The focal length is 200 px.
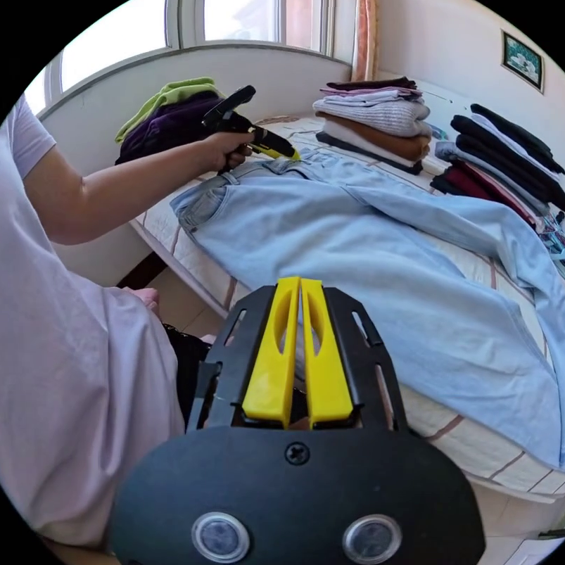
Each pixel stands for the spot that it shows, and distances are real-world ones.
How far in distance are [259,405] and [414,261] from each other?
30.5 centimetres

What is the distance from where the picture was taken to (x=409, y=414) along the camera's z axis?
7.37 inches

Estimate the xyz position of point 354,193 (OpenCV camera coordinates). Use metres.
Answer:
(0.130, -0.167, 0.333)

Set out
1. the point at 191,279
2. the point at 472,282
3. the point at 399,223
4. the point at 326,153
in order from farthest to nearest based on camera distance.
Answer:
the point at 326,153, the point at 191,279, the point at 399,223, the point at 472,282

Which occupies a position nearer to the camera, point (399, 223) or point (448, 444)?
point (448, 444)

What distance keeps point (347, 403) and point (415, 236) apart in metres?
0.358

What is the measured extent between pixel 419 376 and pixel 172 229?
0.545 metres

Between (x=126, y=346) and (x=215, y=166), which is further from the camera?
(x=215, y=166)

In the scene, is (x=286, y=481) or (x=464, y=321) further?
(x=464, y=321)

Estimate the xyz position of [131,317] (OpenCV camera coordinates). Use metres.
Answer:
(-0.210, 0.042, 0.228)

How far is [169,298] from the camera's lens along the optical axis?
42.23 inches

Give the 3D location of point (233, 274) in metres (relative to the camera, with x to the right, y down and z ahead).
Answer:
(-0.081, -0.014, 0.326)

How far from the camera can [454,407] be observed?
16.0 centimetres

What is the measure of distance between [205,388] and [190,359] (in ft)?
0.742

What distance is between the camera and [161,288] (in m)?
1.127

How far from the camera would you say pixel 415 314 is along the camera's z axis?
8.52 inches

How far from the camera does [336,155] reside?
0.567 m

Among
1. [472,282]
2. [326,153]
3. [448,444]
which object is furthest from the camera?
[326,153]

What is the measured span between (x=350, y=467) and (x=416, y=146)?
74.8 cm

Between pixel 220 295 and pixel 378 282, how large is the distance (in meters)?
0.265

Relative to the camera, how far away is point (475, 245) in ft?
0.903

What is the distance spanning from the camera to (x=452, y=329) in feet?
0.650

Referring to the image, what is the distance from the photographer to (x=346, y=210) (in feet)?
1.078
